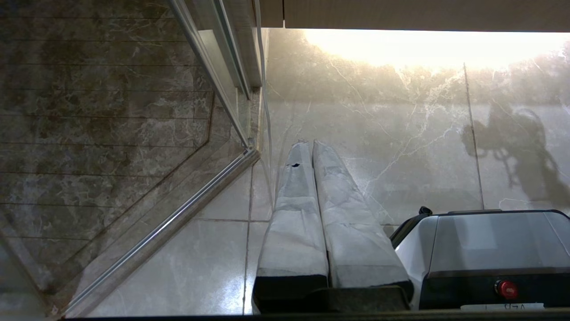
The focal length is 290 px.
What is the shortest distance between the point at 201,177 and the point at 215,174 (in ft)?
0.119

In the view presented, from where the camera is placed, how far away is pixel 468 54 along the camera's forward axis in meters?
0.819

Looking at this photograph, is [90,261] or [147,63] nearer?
[90,261]

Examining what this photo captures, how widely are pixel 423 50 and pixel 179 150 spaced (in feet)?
2.455

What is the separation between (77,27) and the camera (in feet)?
2.813

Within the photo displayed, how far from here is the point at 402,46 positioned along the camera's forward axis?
2.733 ft

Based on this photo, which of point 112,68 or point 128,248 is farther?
point 112,68

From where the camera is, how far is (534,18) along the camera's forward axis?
1.855 ft

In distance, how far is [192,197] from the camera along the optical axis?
0.707 metres

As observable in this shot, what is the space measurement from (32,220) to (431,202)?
1.007 meters

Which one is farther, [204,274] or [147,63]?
[147,63]

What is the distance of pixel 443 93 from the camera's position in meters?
0.794

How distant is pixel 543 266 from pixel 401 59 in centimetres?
60.1

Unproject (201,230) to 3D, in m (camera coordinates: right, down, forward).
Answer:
(-0.206, 0.157, 0.716)

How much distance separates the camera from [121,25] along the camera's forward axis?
0.852 m

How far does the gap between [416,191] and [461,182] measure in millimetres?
121

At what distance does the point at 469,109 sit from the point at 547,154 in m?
0.222

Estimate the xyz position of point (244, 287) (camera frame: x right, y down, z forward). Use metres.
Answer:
(-0.094, 0.287, 0.682)

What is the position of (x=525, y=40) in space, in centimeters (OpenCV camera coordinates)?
(70.3, -37.0, 82.3)

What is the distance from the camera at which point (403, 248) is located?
470mm

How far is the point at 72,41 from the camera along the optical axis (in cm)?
84.7
